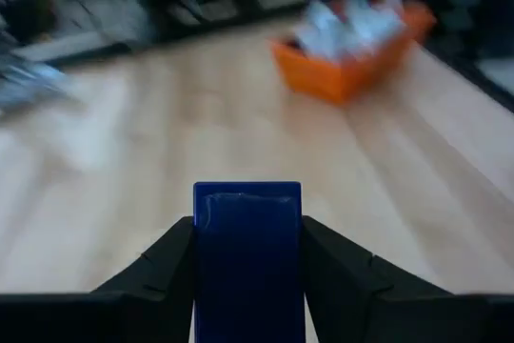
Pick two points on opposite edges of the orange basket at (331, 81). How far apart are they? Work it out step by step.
Real span ≈ 14.2 cm
Opposite edges: (284, 79), (411, 43)
Span in pixels = sqrt((411 - 284)^2 + (79 - 43)^2) = 132 px
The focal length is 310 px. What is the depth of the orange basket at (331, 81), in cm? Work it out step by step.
Depth = focal length * real span / span in pixels = 310 * 14.2 / 132 = 33.3 cm
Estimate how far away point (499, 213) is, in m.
0.214
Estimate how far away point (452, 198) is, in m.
0.230
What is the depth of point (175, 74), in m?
0.493
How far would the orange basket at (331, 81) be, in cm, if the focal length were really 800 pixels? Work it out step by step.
Depth = focal length * real span / span in pixels = 800 * 14.2 / 132 = 86.1 cm
